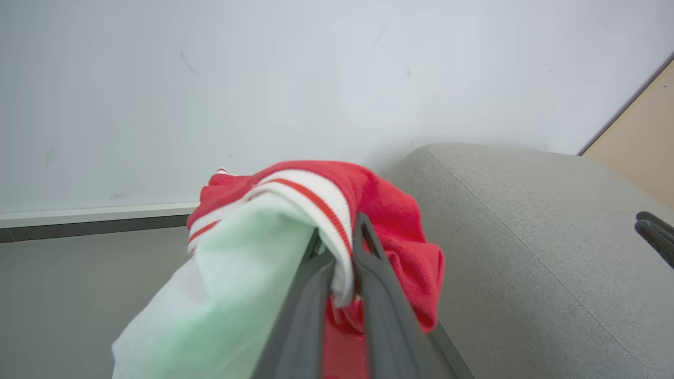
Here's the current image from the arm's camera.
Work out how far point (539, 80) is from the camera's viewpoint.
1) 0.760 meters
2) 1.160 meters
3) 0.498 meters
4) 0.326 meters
1) 0.760 meters
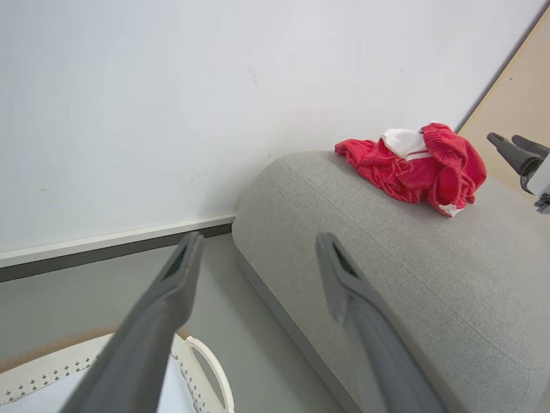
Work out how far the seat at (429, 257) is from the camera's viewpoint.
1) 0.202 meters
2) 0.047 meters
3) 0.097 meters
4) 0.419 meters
4) 0.419 meters
